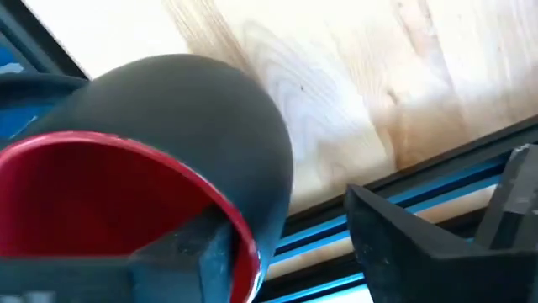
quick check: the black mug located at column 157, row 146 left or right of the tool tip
From what I can see, left.

